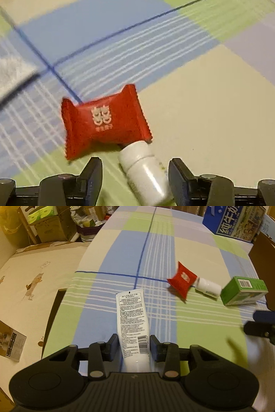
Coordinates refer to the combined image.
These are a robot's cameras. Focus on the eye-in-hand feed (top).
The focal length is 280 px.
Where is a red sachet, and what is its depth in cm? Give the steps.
Pixel: (104, 123)
Endpoints: (65, 130), (142, 111)
Size in the image = sqrt((142 - 65)**2 + (130 - 111)**2) = 79 px
Actual size ~ 5.8 cm
Distance = focal length * actual size / size in the image = 280 * 5.8 / 79 = 20.6 cm
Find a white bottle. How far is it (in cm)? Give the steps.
Pixel: (145, 175)
Endpoints: (129, 185), (162, 165)
Size in the image = sqrt((162 - 129)**2 + (185 - 165)**2) = 39 px
Actual size ~ 2.5 cm
Distance = focal length * actual size / size in the image = 280 * 2.5 / 39 = 17.9 cm
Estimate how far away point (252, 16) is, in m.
0.340
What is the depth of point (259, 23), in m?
0.334
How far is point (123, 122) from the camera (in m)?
0.200
